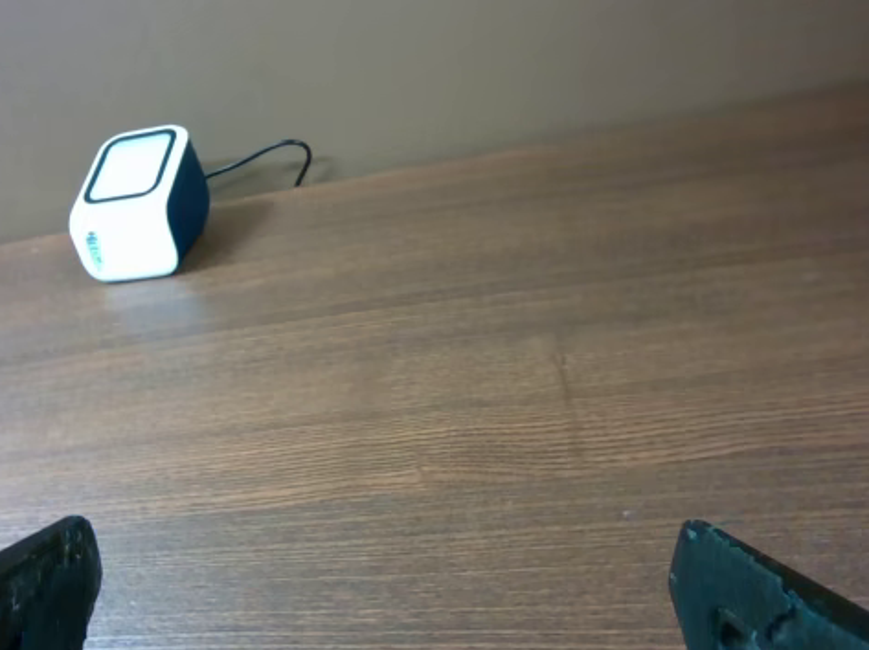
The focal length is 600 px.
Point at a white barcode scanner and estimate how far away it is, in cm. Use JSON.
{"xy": [140, 208], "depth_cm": 46.8}
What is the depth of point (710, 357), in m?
0.303
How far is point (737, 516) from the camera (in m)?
0.233
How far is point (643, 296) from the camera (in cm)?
35.3
